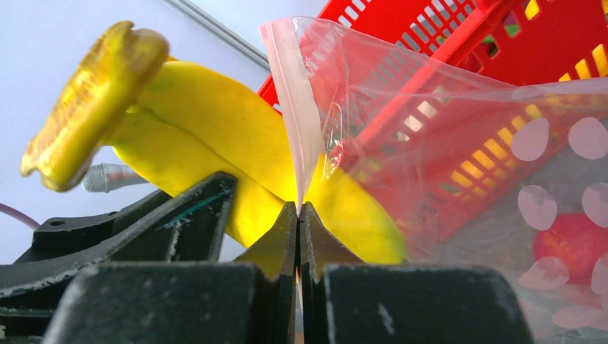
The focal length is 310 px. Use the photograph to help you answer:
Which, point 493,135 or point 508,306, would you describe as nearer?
point 508,306

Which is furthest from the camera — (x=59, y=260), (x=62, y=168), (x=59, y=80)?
(x=59, y=80)

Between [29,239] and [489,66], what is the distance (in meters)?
0.839

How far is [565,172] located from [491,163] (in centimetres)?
5.9

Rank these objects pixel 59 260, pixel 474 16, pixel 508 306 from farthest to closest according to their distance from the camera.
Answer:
1. pixel 474 16
2. pixel 59 260
3. pixel 508 306

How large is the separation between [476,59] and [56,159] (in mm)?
263

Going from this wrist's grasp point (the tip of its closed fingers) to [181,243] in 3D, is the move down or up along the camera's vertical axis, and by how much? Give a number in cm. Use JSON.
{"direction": "down", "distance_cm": 2.0}

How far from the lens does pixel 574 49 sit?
246 mm

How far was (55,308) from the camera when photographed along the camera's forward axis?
5.56 inches

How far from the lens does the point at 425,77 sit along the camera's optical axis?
0.212 m

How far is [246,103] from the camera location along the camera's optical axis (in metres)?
0.157

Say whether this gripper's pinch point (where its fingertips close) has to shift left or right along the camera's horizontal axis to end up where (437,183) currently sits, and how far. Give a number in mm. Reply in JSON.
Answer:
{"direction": "right", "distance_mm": 93}

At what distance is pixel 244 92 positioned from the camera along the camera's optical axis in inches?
6.26

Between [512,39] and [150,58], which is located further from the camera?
[512,39]

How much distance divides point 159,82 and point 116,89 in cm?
6.9

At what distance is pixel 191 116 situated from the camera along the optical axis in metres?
0.148

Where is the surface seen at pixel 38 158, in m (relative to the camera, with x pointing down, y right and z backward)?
(-0.004, -0.064, -0.075)

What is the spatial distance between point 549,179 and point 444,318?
10.06 inches

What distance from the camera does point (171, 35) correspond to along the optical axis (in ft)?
2.769

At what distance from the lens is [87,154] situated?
0.075m

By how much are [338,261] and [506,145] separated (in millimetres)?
194

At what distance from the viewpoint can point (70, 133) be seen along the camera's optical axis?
7.2cm

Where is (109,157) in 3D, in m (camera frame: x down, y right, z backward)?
(-0.038, -0.460, -0.733)

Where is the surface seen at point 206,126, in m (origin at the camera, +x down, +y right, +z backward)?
(-0.023, -0.047, -0.152)

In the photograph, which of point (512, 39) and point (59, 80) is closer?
point (512, 39)

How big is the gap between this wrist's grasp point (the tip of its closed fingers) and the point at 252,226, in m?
0.032

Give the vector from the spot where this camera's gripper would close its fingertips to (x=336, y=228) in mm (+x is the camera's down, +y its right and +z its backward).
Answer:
(11, 18, -5)
